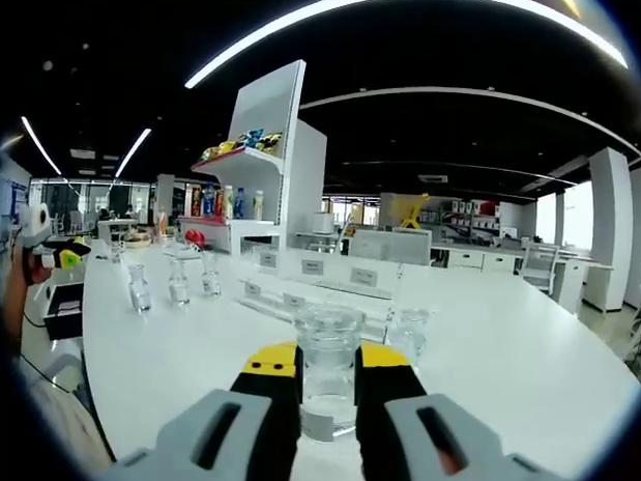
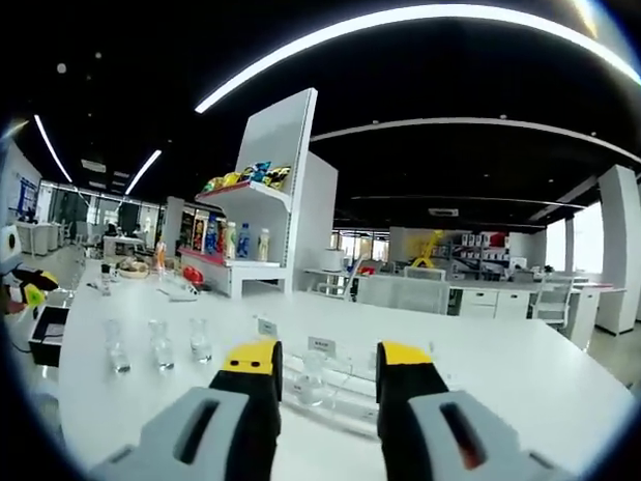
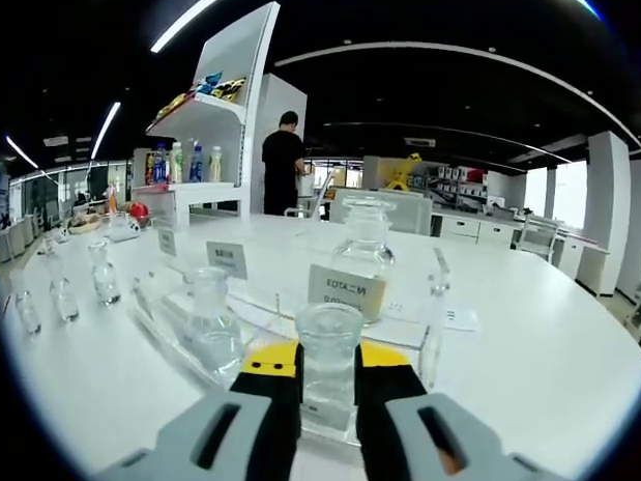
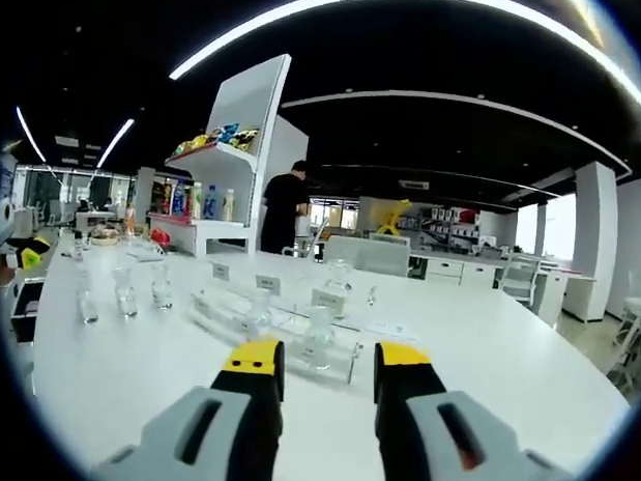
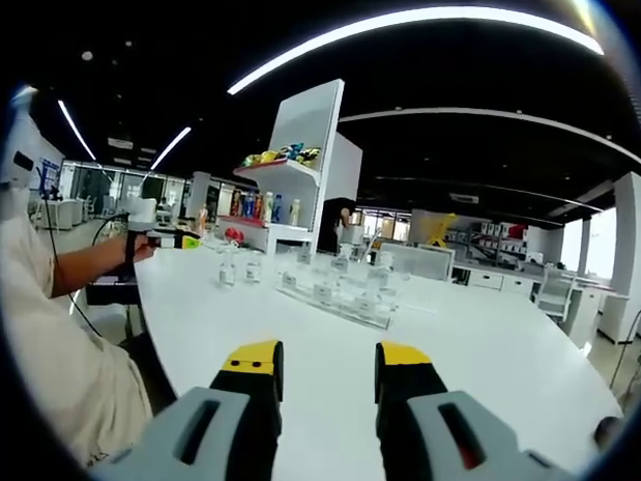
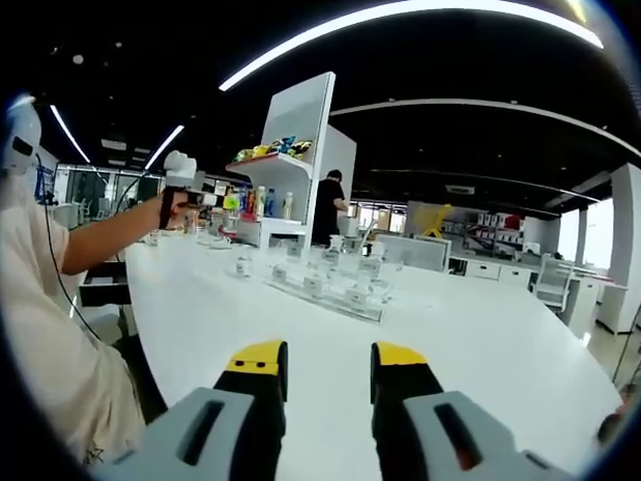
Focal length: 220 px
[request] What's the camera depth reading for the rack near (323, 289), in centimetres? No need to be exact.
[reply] 49
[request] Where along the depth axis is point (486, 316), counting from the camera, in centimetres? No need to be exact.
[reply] 43
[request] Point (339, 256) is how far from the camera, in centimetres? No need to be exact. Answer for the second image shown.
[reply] 285
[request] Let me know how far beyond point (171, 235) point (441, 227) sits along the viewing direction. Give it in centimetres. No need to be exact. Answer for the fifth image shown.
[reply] 204
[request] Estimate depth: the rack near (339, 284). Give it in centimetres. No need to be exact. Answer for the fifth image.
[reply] 51
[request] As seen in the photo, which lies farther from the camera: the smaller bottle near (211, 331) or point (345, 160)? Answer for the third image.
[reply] point (345, 160)
